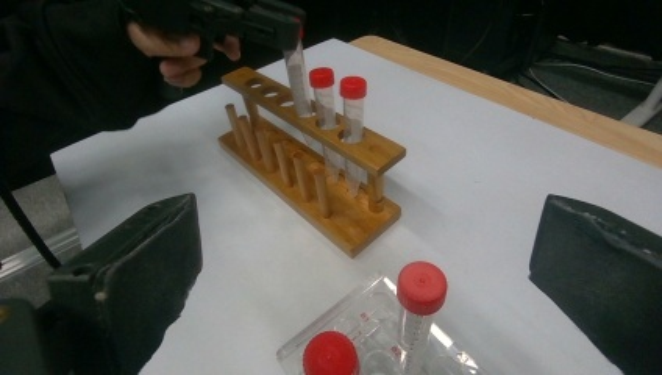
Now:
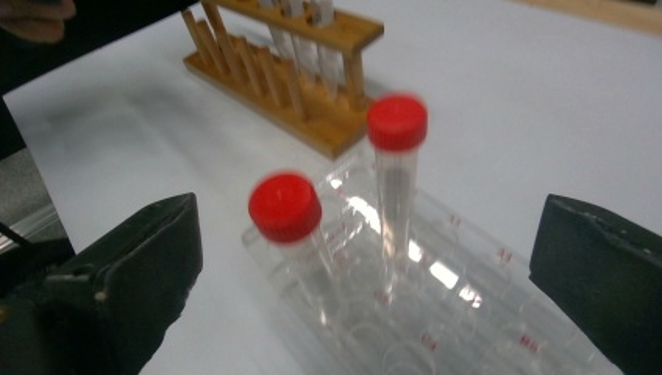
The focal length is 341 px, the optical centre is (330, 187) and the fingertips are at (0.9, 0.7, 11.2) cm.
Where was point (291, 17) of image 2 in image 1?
[324, 129]
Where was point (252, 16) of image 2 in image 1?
[289, 122]
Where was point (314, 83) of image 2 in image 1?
[337, 178]
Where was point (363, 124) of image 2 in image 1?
[379, 225]
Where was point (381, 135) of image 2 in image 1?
[408, 295]
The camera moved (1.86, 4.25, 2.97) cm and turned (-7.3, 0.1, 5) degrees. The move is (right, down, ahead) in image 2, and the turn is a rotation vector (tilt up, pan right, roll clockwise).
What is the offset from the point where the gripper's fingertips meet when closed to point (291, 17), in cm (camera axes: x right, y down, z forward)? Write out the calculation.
In image 1: (324, 129)
Lens distortion: small
With the camera's turn undone = (324, 129) rotated by (7.3, -0.1, -5) degrees = (316, 84)
Disparity in y = 84 - 17 = 67 px
Pixels from centre = 84 - 187 = -103 px
Depth = (focal length · move down - pixels from centre · move ahead) / disparity = (341 · 4.25 - (-103) · 2.97) / 67 = (1449.25 - (-305.91)) / 67 = 1755.16 / 67 = 26.2 cm
Right of the camera = (x - centre x) · depth / focal length = (291 - 330) · 26.2 / 341 = -3.0 cm
Down from the camera = (y - centre y) · depth / focal length = (17 - 187) · 26.2 / 341 = -13.1 cm
From the fingertips = (right, down, depth) - fingertips = (-3.0, -13.1, 26.2) - (0.9, 0.7, 11.2) = (-3.9, -13.8, 15.0) cm
Between the fingers? no
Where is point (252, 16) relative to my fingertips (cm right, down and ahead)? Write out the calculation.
In image 1: (289, 122)
Lens distortion: small
With the camera's turn undone = (289, 122) rotated by (7.3, -0.1, -5) degrees = (279, 80)
Disparity in y = 80 - 16 = 64 px
Pixels from centre = 80 - 187 = -107 px
Depth = (focal length · move down - pixels from centre · move ahead) / disparity = (341 · 4.25 - (-107) · 2.97) / 64 = (1449.25 - (-317.79)) / 64 = 1767.04 / 64 = 27.6 cm
Right of the camera = (x - centre x) · depth / focal length = (252 - 330) · 27.6 / 341 = -6.3 cm
Down from the camera = (y - centre y) · depth / focal length = (16 - 187) · 27.6 / 341 = -13.8 cm
From the fingertips = (right, down, depth) - fingertips = (-6.3, -13.8, 27.6) - (0.9, 0.7, 11.2) = (-7.2, -14.5, 16.4) cm
Between the fingers? no
